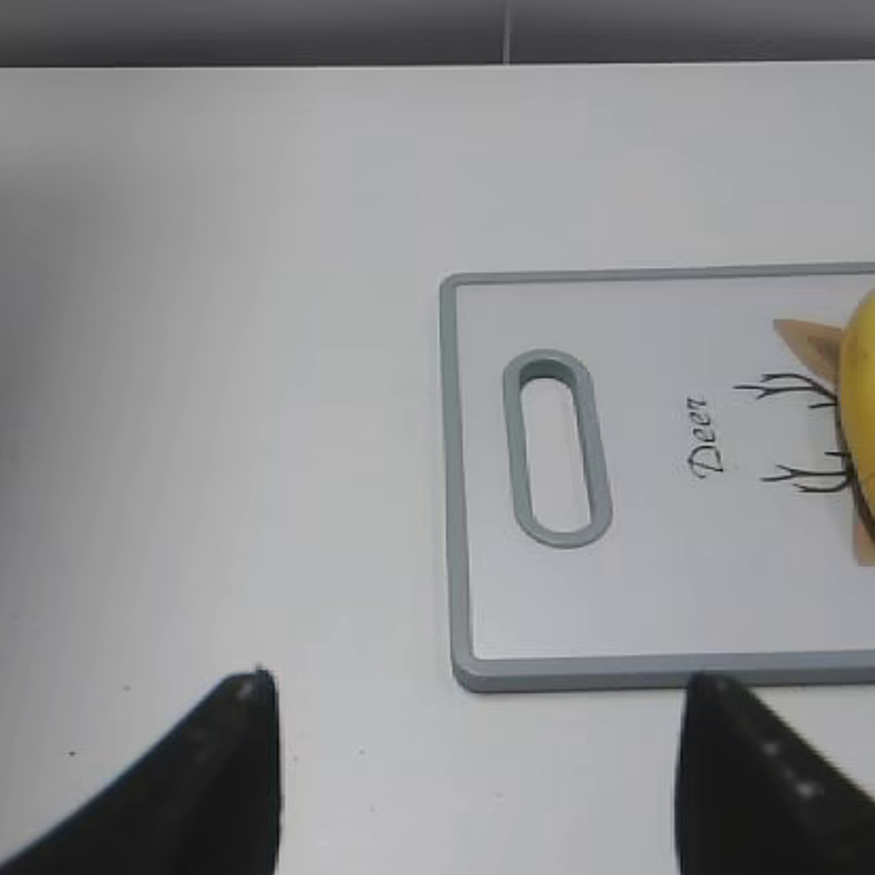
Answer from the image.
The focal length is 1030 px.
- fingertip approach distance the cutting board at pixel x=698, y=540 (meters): 0.286
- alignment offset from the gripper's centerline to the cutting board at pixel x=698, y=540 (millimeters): right: 94, down: 101
